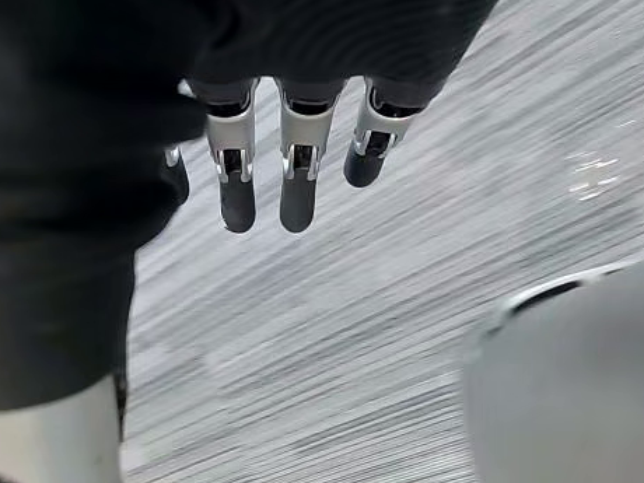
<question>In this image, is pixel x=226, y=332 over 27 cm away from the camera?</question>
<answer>yep</answer>
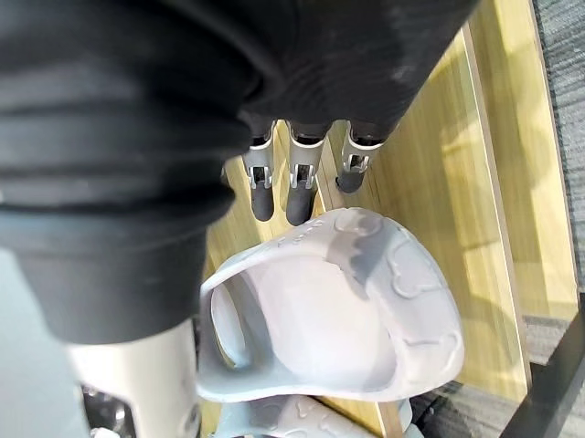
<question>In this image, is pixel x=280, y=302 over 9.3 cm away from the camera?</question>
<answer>yep</answer>
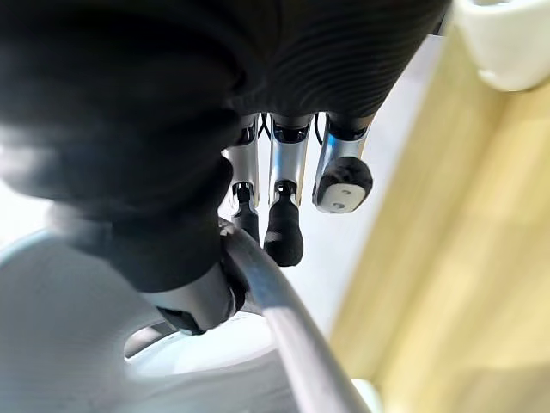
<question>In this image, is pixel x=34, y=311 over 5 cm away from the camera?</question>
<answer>yep</answer>
